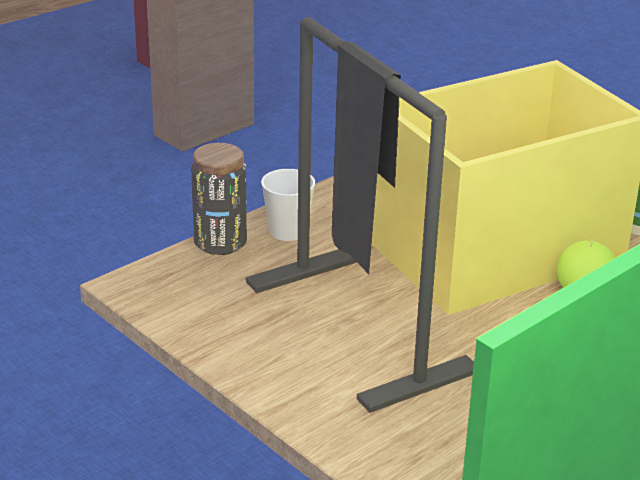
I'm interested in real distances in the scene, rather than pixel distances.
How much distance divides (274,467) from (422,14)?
249.0cm

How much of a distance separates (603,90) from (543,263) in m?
0.253

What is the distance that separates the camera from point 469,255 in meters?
1.699

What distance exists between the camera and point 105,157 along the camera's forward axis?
387.5cm

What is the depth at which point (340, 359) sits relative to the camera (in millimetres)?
1649

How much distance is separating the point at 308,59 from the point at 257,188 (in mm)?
2113

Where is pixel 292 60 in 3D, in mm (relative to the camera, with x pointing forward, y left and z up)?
(4474, 93, 605)

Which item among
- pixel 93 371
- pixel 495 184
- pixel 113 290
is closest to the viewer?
pixel 495 184

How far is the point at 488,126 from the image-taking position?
6.143 feet

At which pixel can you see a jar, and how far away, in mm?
(219, 198), 1790 mm

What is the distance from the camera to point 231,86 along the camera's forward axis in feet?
12.906

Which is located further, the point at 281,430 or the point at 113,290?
the point at 113,290

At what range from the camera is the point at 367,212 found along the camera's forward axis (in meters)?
1.570

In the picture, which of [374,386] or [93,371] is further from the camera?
[93,371]

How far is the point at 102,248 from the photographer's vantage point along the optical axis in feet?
11.348

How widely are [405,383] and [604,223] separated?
402 millimetres

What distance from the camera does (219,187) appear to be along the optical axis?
1.781 meters

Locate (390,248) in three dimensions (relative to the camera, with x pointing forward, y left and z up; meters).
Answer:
(1.830, -0.097, -0.012)
